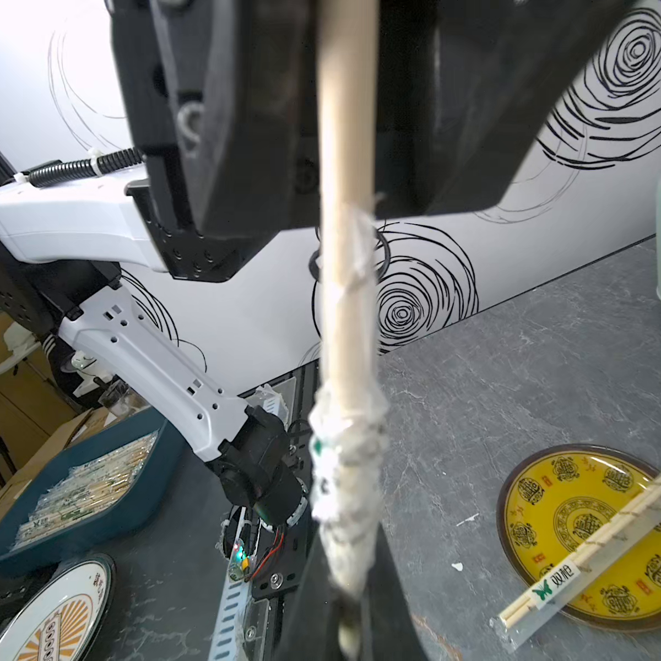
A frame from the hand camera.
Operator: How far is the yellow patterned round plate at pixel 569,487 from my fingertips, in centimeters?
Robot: roughly 35.2cm
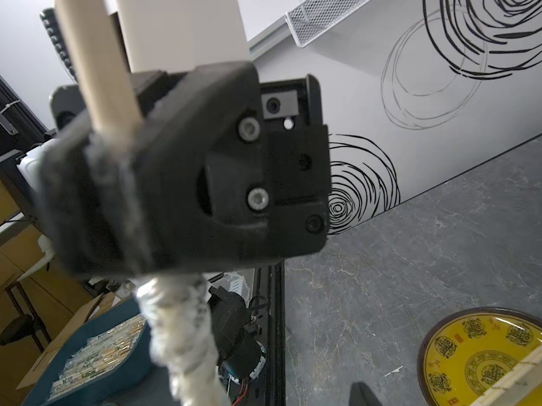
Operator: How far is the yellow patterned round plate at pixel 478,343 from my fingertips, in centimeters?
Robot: roughly 34.6cm
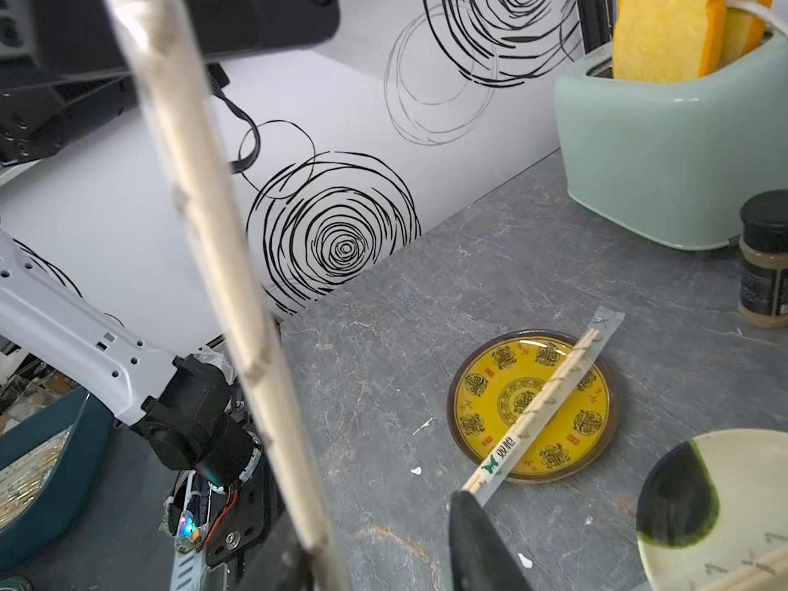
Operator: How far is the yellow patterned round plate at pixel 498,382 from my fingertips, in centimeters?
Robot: roughly 33.8cm
